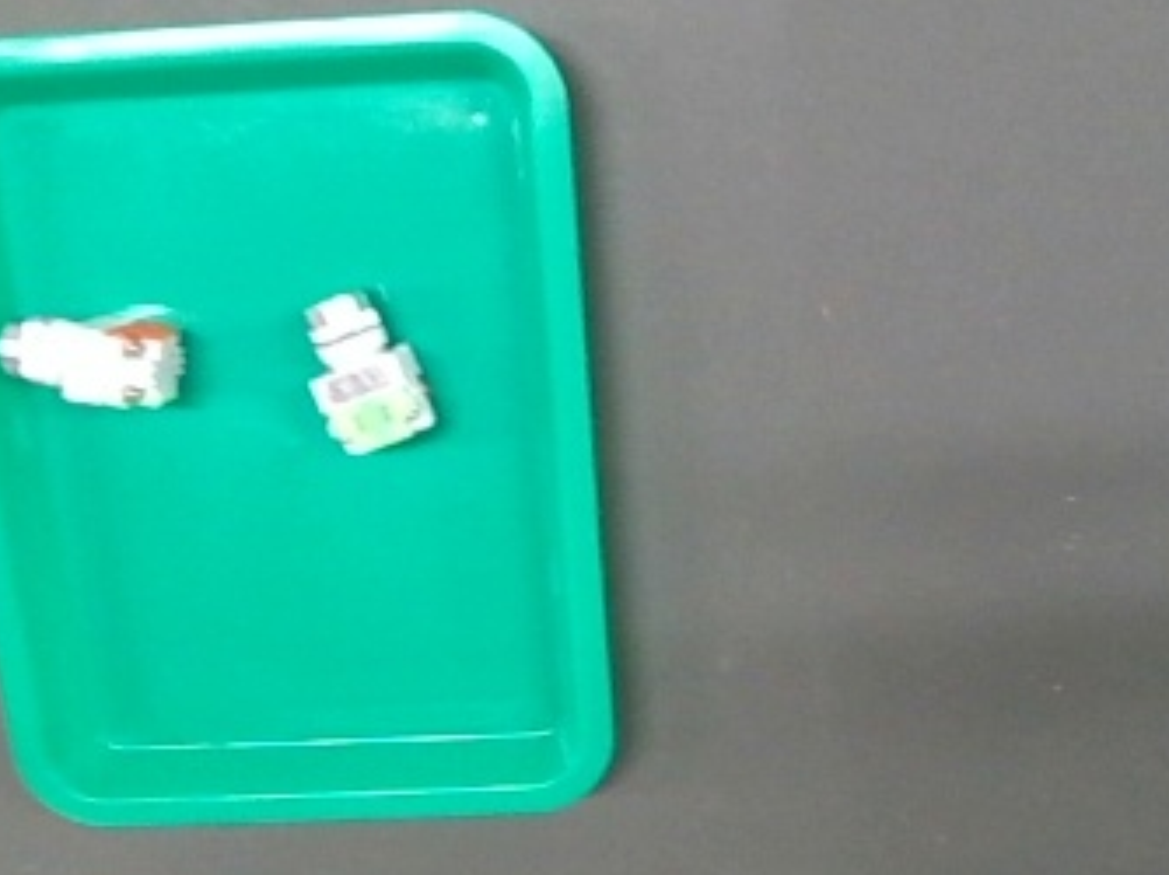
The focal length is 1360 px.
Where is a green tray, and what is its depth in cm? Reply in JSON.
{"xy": [250, 621], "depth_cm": 60.3}
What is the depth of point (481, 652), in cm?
60.3
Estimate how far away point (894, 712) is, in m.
0.607
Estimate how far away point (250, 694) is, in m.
0.612
